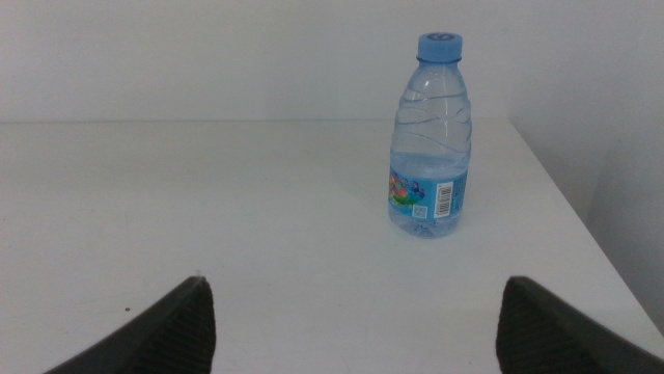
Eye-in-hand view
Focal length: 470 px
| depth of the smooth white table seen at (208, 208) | 45.3 cm |
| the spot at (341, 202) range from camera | 45.9 cm |
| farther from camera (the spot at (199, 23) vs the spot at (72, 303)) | the spot at (199, 23) |
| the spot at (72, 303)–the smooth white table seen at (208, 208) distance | 14.5 cm |
